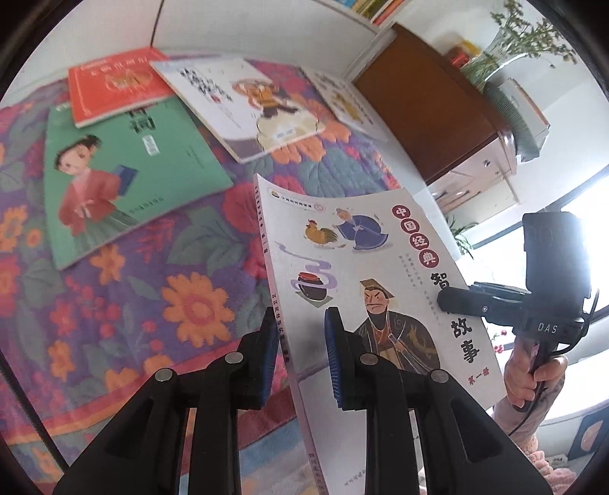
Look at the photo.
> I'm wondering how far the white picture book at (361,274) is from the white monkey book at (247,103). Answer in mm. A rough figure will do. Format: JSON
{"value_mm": 248}
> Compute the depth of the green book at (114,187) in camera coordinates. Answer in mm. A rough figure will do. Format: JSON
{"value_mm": 139}
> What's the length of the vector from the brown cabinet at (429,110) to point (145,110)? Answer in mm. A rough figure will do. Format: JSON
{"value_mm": 530}
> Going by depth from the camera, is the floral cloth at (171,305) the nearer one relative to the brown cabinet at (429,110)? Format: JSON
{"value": true}
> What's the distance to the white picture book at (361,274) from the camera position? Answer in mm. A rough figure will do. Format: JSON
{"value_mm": 169}
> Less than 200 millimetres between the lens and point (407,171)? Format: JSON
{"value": false}
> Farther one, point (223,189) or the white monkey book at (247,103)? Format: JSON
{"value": "white monkey book at (247,103)"}
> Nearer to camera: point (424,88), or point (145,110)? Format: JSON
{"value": "point (145,110)"}
